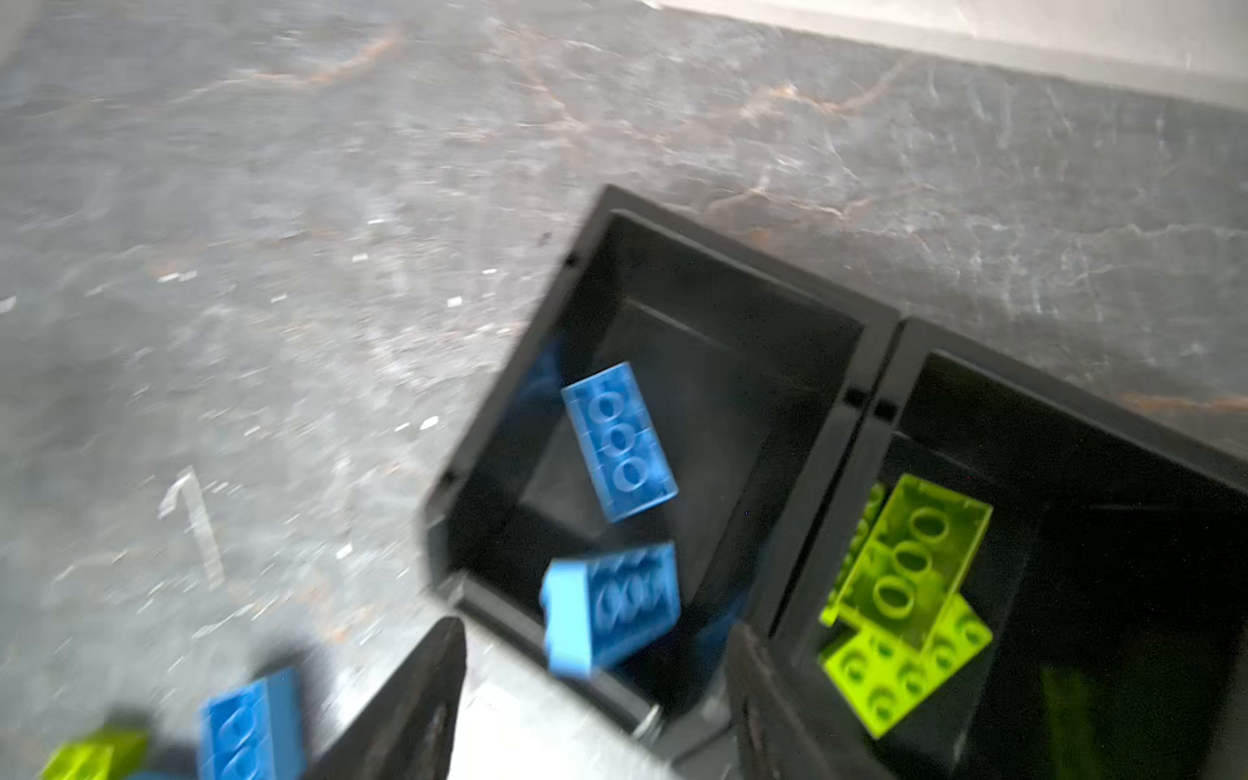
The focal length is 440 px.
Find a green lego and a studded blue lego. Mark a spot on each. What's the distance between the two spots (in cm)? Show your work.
Green lego: pixel (912, 564), depth ≈ 17.8 cm
Studded blue lego: pixel (621, 450), depth ≈ 20.2 cm
Difference across the image ≈ 12.5 cm
Depth difference = 20.2 - 17.8 = 2.4 cm
Straight-line distance = √(difference across the image² + depth difference²) = √(12.5² + 2.4²) = 12.7 cm
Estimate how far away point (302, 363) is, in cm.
26.7
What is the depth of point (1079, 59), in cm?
25.1
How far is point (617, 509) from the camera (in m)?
0.20
